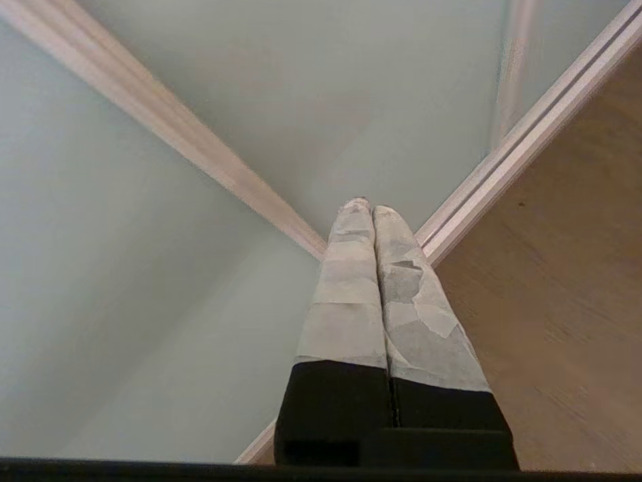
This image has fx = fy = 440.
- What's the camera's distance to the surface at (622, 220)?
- About 89.8 cm.
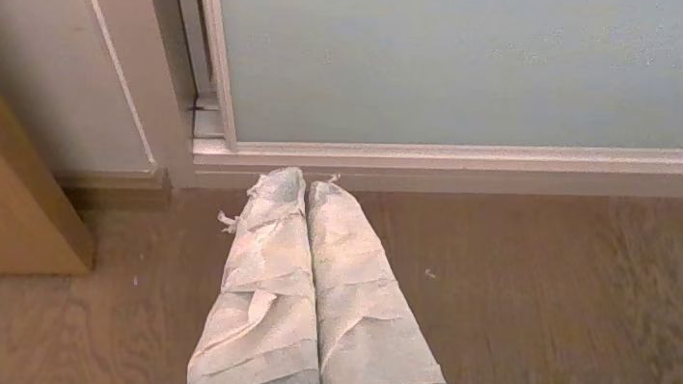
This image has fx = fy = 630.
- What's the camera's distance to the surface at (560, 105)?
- About 71.1 cm.
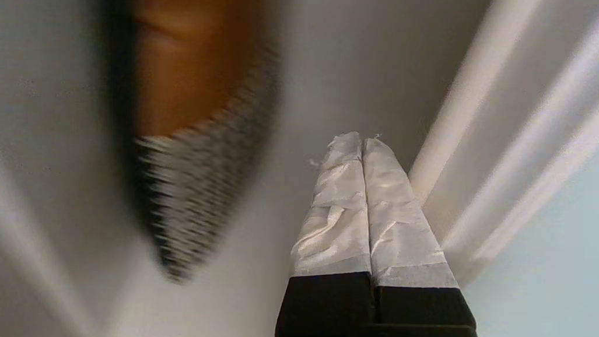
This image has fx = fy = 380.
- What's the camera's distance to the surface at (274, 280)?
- About 48.1 cm.
